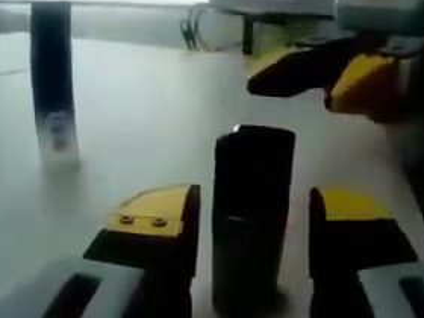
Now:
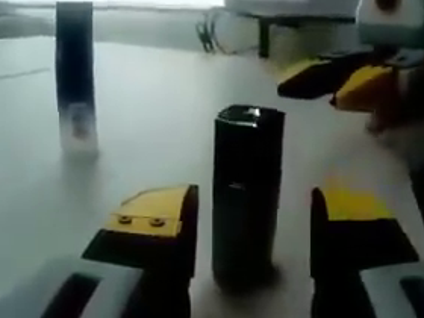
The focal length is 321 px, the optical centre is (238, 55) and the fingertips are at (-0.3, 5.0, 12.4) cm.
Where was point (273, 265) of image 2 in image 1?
[279, 290]
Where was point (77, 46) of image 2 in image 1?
[55, 49]
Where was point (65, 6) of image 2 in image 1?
[42, 6]
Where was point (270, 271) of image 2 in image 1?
[276, 299]
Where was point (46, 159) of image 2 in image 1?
[27, 163]
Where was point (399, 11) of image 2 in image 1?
out of view
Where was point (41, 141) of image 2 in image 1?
[23, 142]
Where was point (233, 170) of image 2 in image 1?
[234, 199]
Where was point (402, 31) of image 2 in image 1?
[392, 14]
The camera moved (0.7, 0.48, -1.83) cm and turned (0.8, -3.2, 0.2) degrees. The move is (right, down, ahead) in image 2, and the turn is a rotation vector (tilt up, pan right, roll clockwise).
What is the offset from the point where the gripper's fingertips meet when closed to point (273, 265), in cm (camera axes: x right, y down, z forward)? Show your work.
Match in image 1: (279, 290)
Lens distortion: too large to triangulate
Depth ≈ 13.6 cm
Right of the camera ≈ 1.7 cm
Down from the camera ≈ 10.6 cm
Offset = (right, down, depth) - fingertips = (1.7, 10.6, 13.6) - (-0.3, 5.0, 12.4) = (2.0, 5.6, 1.2) cm
Between the fingers? no
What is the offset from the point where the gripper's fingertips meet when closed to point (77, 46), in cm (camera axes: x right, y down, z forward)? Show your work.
Match in image 1: (55, 49)
Lens distortion: too large to triangulate
Depth ≈ 21.8 cm
Right of the camera ≈ -12.0 cm
Down from the camera ≈ -0.7 cm
Offset = (right, down, depth) - fingertips = (-12.0, -0.7, 21.8) - (-0.3, 5.0, 12.4) = (-11.7, -5.7, 9.4) cm
Between the fingers? no
